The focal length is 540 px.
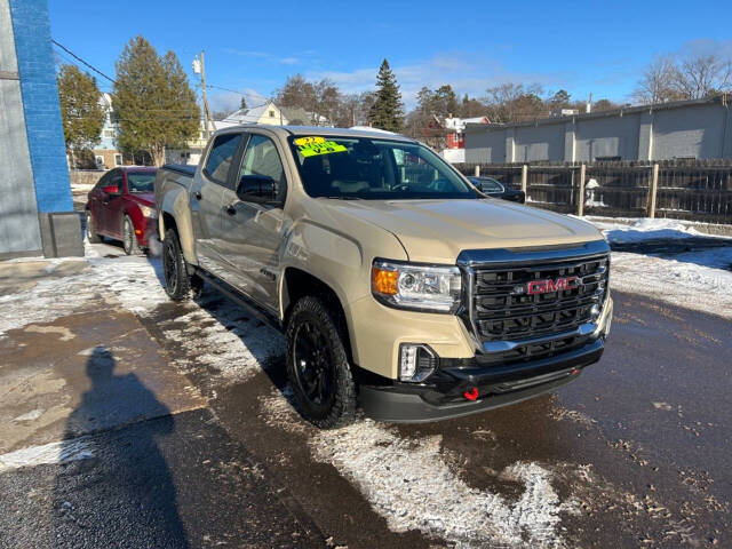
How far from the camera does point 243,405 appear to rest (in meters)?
3.86

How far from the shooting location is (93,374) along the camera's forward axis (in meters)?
4.44

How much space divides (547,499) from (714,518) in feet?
2.56

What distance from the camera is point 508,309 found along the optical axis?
285cm

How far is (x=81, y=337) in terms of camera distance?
5.38 meters

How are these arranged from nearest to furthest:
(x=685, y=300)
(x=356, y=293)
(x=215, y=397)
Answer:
(x=356, y=293) → (x=215, y=397) → (x=685, y=300)

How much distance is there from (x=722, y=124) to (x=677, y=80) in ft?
108

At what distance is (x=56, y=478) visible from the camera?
2.96m

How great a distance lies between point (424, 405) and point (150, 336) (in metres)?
3.60

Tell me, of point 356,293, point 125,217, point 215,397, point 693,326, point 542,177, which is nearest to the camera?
point 356,293

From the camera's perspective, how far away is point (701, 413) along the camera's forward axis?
3.74m

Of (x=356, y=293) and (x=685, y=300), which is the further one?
(x=685, y=300)

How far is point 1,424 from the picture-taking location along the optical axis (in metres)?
3.59

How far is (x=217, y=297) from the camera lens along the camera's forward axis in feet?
22.8

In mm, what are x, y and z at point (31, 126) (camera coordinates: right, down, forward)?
(-5537, -2451, 8898)

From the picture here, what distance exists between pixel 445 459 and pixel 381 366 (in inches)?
32.5

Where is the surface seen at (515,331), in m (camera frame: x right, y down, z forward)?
(0.81, 0.31, 2.91)

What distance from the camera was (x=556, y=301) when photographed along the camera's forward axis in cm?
302

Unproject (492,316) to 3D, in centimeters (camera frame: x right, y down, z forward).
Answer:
(66, 22, 283)

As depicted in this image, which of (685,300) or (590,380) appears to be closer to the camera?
(590,380)

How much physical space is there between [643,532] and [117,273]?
7.86m

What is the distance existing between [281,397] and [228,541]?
1.56 m
